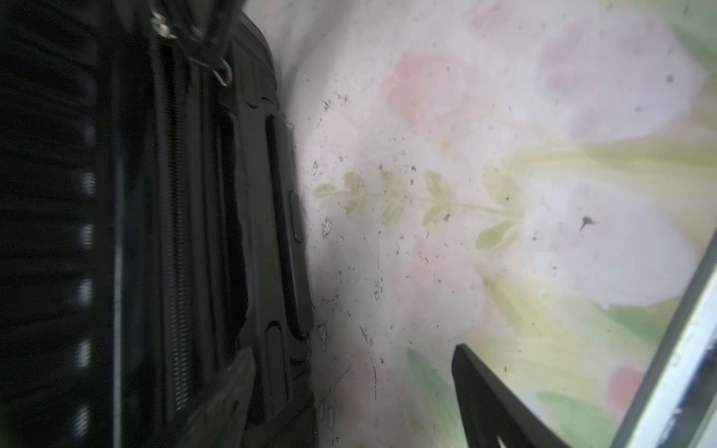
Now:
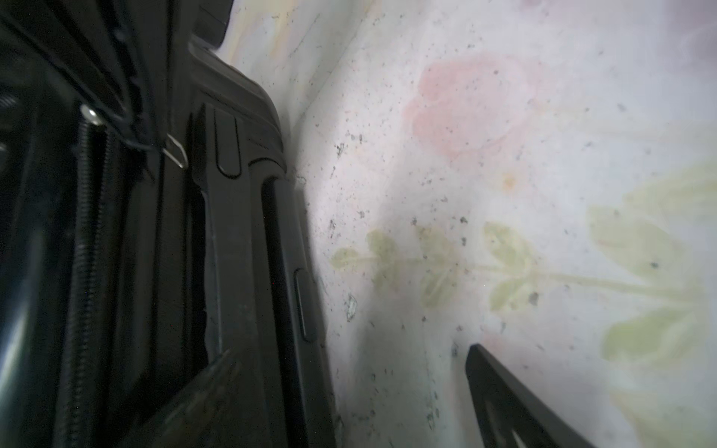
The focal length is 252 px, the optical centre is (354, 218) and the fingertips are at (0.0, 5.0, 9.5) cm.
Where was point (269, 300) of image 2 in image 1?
[271, 210]
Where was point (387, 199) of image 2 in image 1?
[362, 149]
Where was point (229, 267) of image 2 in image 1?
[255, 174]
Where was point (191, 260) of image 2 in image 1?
[221, 166]
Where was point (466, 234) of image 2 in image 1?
[414, 177]
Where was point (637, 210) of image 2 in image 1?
[505, 168]
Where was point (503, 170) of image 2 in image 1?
[442, 137]
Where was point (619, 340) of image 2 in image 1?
[484, 238]
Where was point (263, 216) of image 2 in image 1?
[266, 148]
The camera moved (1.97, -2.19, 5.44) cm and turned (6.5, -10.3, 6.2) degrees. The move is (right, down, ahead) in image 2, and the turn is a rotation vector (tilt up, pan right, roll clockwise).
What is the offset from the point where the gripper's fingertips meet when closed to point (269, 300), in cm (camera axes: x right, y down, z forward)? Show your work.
Same point in image 1: (271, 210)
Lens distortion: small, but non-square pixels can throw off triangulation
Estimated depth ≈ 13.8 cm
Right of the camera ≈ -4.6 cm
Down from the camera ≈ 4.2 cm
From the fingertips = (right, down, depth) - fingertips = (-4.6, 4.2, 13.8) - (0.0, 5.0, 9.5) = (-4.6, -0.8, 4.3) cm
Between the fingers? no
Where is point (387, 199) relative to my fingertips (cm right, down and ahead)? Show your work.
Same point in image 1: (362, 149)
Lens distortion: small, but non-square pixels can throw off triangulation
Estimated depth ≈ 15.8 cm
Right of the camera = (x - centre x) · depth / focal length = (387 - 354) · 15.8 / 252 = 2.1 cm
Down from the camera = (y - centre y) · depth / focal length = (199 - 218) · 15.8 / 252 = -1.2 cm
From the fingertips = (right, down, depth) - fingertips = (2.1, -1.2, 15.8) - (0.0, 5.0, 9.5) = (2.1, -6.2, 6.3) cm
Between the fingers? no
